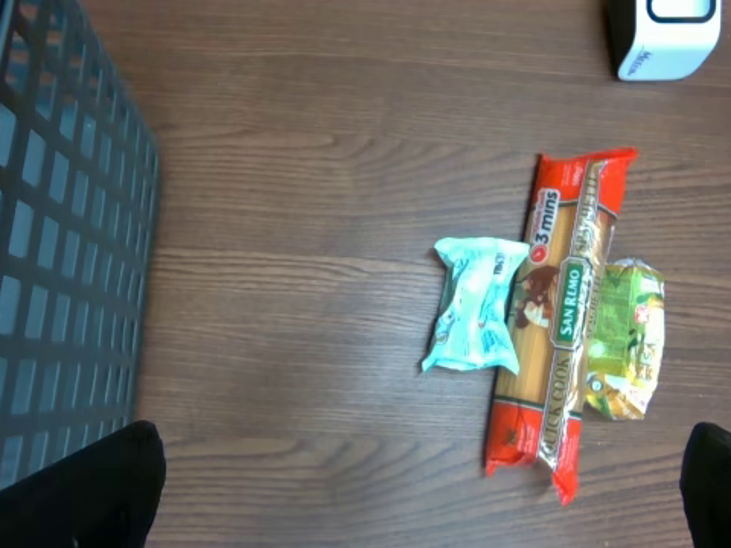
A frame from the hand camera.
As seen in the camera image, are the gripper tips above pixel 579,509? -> yes
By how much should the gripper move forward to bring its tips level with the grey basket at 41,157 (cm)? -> about 18.4 cm
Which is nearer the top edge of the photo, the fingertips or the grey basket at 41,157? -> the grey basket at 41,157
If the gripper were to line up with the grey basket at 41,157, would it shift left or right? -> left
